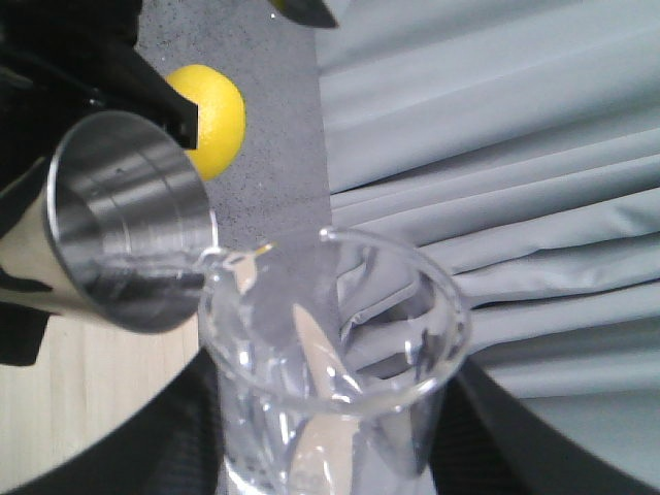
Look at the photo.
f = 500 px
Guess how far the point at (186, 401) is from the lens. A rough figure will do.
3 inches
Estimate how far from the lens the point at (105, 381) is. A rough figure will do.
11 inches
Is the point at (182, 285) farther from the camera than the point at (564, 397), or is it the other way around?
the point at (564, 397)
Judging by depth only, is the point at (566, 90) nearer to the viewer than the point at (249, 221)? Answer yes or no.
no
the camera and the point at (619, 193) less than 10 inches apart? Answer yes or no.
no
